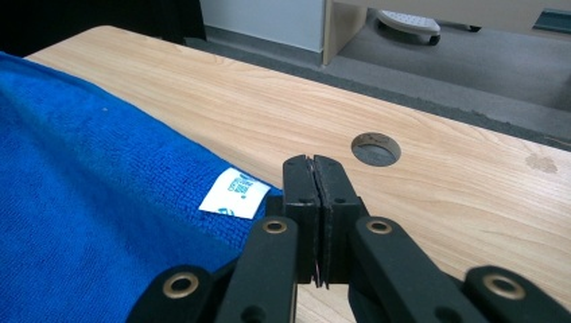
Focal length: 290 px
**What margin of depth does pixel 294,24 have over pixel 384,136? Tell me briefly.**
From the camera, pixel 294,24 is more distant than pixel 384,136 by 1162 mm.

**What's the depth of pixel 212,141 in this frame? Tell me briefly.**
The depth of pixel 212,141 is 314 mm.

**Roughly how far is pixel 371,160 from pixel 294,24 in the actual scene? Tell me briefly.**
The 3D distance between pixel 371,160 and pixel 294,24 comes to 1370 mm.

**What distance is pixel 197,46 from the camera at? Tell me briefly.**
From the viewpoint of this photo, pixel 197,46 is 1699 mm away.

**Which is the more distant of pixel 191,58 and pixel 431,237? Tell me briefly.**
From the camera's viewpoint, the farther of pixel 191,58 and pixel 431,237 is pixel 191,58.

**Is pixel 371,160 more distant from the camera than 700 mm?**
no

